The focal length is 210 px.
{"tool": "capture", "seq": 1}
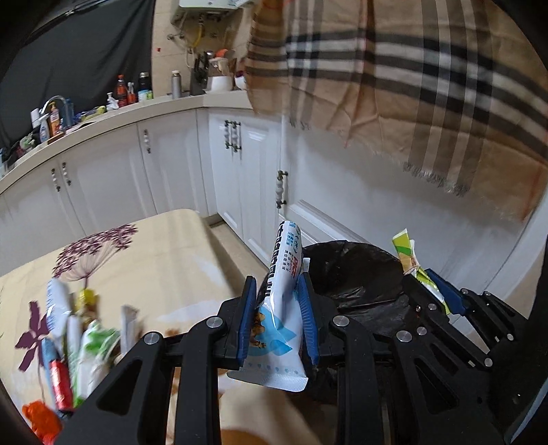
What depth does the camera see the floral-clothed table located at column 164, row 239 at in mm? 242
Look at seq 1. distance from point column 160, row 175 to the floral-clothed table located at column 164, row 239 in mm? 830
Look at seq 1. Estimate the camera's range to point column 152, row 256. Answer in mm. 218
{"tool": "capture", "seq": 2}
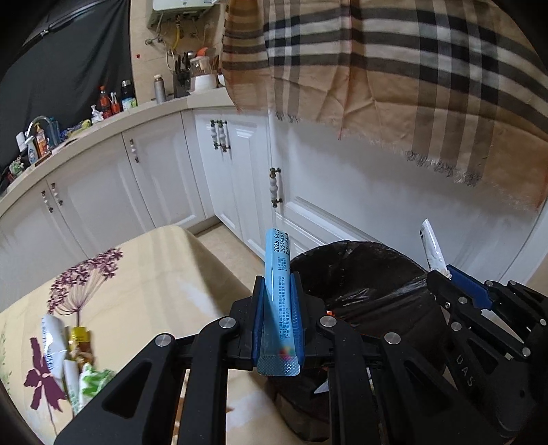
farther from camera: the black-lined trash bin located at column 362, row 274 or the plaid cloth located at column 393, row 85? black-lined trash bin
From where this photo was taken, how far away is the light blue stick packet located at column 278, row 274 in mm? 115
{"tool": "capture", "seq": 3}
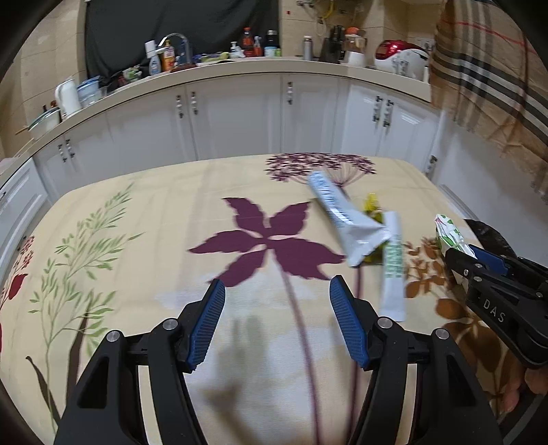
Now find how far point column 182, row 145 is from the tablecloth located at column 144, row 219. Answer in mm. 844
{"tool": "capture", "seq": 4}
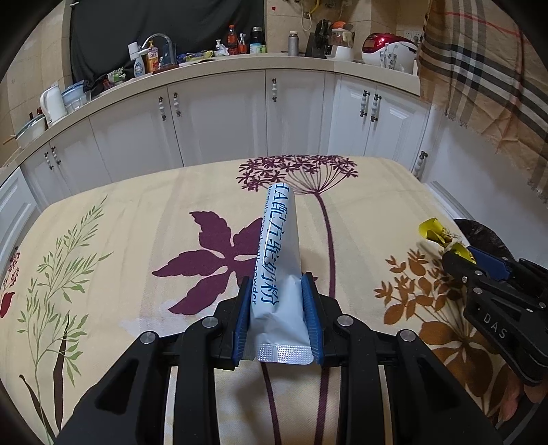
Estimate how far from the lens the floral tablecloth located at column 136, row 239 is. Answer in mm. 187
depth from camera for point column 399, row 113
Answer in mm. 543
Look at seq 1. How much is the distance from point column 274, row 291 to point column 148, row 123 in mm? 983
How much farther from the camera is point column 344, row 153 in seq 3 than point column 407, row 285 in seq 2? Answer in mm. 811
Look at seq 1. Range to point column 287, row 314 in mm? 100
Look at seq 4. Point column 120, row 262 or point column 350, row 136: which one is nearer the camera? point column 120, row 262
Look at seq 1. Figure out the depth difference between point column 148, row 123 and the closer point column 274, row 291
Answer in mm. 619
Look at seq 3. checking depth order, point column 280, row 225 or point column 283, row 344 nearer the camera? point column 283, row 344
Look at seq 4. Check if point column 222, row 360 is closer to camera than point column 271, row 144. Yes.
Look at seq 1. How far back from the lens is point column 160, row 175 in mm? 894
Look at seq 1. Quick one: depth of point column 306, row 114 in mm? 355
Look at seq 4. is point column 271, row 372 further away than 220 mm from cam No.
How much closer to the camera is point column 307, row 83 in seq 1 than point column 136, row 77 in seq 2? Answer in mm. 542
